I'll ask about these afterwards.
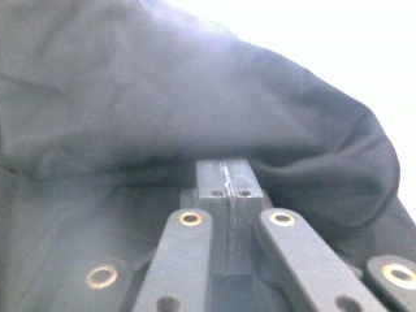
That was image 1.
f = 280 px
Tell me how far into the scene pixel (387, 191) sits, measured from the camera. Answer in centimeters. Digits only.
11.2
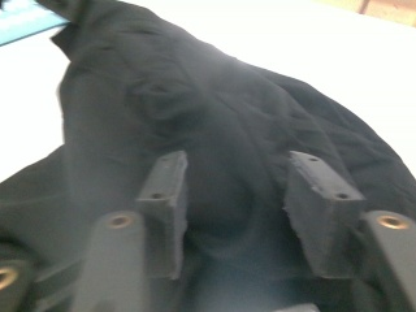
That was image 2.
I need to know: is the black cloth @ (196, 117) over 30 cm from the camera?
no
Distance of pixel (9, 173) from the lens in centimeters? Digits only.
20.8
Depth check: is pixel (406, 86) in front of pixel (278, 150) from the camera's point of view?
no
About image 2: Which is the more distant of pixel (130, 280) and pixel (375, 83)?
pixel (375, 83)
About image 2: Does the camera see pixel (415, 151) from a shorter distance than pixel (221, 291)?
no
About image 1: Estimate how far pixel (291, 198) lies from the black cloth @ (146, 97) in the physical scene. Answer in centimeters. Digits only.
7.4
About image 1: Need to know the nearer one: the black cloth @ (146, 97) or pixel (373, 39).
black cloth @ (146, 97)
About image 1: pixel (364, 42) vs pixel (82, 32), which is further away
pixel (364, 42)
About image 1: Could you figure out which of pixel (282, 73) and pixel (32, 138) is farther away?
pixel (282, 73)
